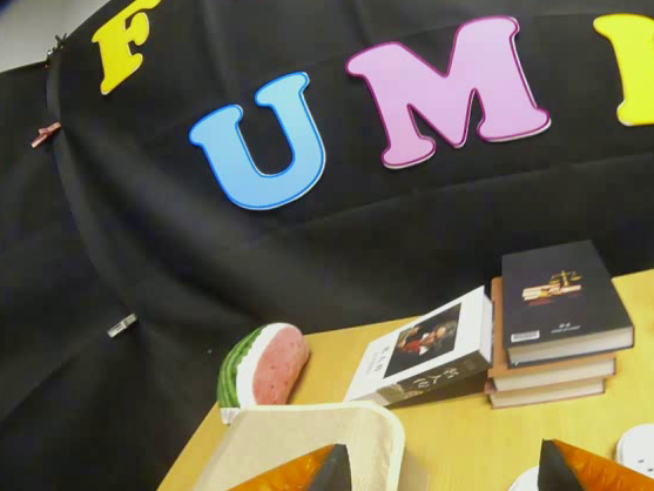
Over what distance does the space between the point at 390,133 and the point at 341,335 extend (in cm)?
54.0

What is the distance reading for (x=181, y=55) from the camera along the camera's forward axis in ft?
2.718

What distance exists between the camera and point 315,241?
916 mm

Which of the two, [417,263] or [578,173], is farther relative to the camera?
[417,263]

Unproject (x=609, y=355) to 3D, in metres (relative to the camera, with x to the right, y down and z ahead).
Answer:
(0.341, 0.152, 0.360)

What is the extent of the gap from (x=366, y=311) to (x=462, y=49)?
2.370 feet

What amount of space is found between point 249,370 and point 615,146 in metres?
0.886

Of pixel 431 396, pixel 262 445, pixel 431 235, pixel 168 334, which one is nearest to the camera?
pixel 262 445

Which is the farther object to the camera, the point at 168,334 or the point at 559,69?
the point at 168,334

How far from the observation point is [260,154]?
2.856ft

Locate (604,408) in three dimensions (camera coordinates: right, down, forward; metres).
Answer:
(0.348, 0.242, 0.360)

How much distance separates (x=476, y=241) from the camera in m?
0.792

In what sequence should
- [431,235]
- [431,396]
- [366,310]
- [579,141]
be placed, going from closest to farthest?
[431,396] → [579,141] → [431,235] → [366,310]

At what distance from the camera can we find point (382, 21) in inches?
26.37

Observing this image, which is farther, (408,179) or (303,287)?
(303,287)

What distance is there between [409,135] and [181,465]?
899 mm

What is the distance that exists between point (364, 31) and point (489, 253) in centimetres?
62.6

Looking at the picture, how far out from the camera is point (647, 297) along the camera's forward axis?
0.531 meters

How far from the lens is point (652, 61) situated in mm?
507

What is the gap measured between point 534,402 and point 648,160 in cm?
64.2

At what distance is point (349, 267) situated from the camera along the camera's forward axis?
2.994 feet

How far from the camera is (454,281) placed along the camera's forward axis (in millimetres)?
843

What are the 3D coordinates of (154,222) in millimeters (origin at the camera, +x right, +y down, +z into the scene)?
(-496, -86, 1016)
